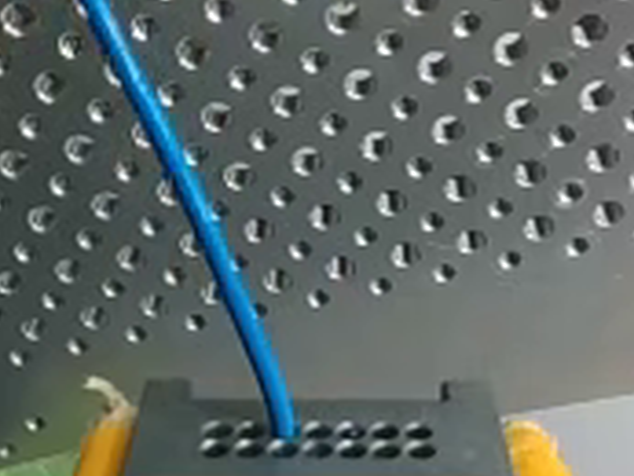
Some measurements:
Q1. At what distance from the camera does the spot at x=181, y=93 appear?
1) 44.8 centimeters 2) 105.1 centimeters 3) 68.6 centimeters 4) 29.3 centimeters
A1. 4

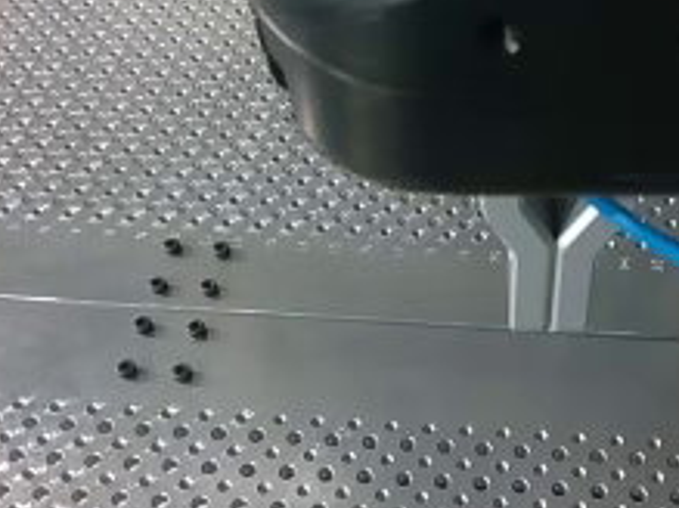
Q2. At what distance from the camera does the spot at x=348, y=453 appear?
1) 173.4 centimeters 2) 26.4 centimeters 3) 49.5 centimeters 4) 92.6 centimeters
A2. 3

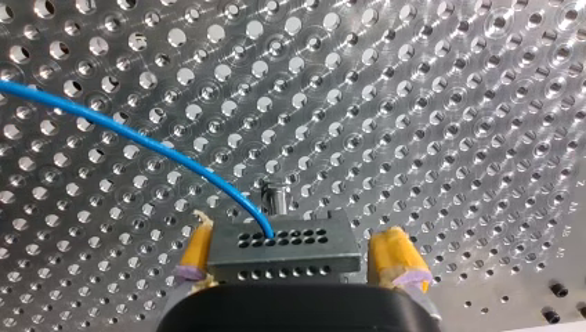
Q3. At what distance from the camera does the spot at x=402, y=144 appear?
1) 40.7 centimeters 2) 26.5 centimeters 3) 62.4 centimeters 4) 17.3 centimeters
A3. 2

